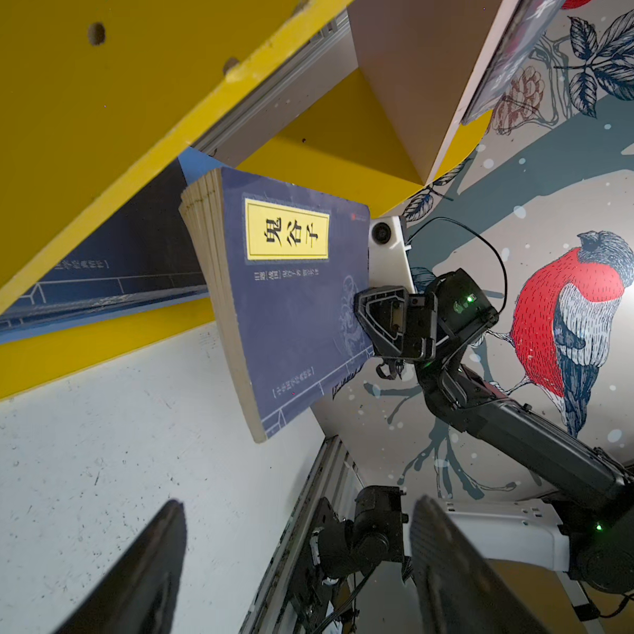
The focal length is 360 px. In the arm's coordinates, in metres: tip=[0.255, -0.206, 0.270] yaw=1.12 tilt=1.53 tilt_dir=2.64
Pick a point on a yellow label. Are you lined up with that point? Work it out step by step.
Yellow label: at (286, 232)
Spot straight below the gripper: left of the picture
Gap right in the picture ~ -0.020 m (as if seen from straight overhead; perspective puts the point's pixel right of the landing spot)
Gap up in the picture ~ 0.147 m
Picture right, in the arm's axes = (cos(yaw), sin(yaw)) = (cos(1.12), sin(1.12)) = (0.436, 0.900)
Picture up, in the arm's axes = (-sin(yaw), cos(yaw)) = (-0.900, 0.436)
Move = gap right * picture right + gap up * picture up = -0.020 * (0.436, 0.900) + 0.147 * (-0.900, 0.436) = (-0.141, 0.046) m
New position = tip + move = (0.255, -0.206) + (-0.141, 0.046) = (0.114, -0.160) m
Distance to move = sqrt((-0.141)**2 + 0.046**2) = 0.148 m
Lined up (within 0.02 m)? 0.148 >= 0.02, so no
